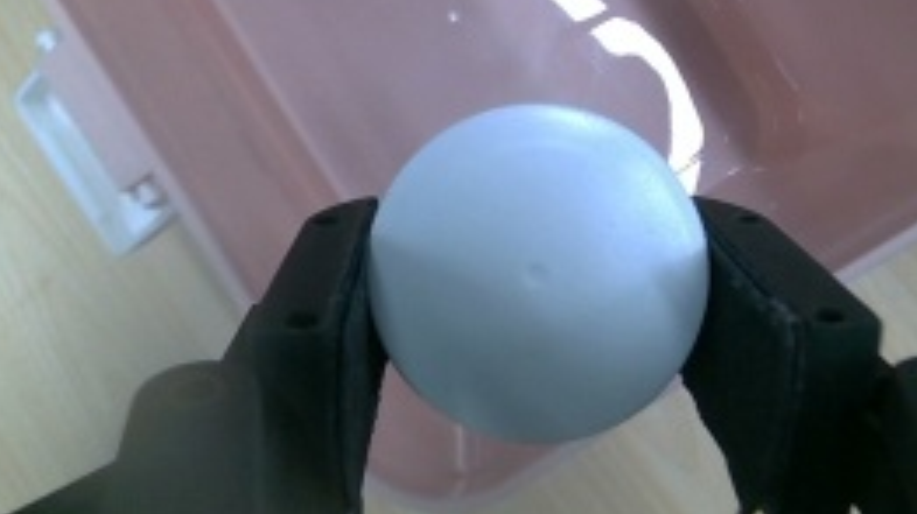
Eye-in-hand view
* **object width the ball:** 3.8 centimetres
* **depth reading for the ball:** 8.0 centimetres
